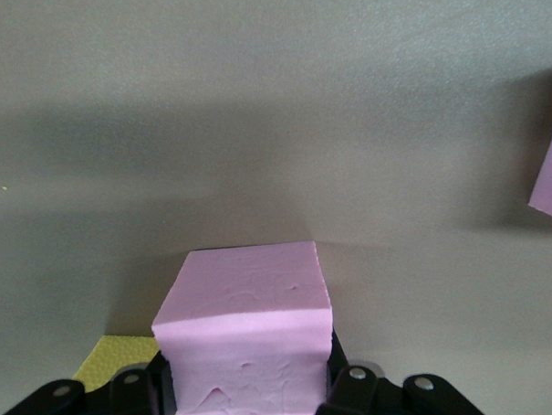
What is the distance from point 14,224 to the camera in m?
0.176

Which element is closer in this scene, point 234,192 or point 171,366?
point 171,366

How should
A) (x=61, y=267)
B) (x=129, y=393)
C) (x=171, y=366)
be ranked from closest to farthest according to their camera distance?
(x=129, y=393) → (x=171, y=366) → (x=61, y=267)

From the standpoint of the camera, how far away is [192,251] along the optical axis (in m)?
0.174

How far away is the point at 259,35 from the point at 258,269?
9.6 cm

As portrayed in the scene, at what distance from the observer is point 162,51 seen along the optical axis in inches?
5.80

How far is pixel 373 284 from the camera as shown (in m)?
0.176

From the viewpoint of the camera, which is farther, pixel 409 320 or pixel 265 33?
pixel 409 320

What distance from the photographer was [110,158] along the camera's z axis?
0.533ft

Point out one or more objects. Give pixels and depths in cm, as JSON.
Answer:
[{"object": "pink block", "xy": [244, 333], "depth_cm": 11.7}]

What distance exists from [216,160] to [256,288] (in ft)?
0.205

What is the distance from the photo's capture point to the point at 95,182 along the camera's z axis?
16.7 cm

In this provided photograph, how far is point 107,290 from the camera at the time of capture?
7.28 inches

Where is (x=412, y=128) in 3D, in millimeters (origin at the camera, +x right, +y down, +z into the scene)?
(59, -34, 152)

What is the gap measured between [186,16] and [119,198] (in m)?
0.086

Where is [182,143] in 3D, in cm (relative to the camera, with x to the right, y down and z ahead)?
(-4.2, -2.8, 15.9)

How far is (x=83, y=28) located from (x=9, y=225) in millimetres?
103

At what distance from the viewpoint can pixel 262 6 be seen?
0.140m
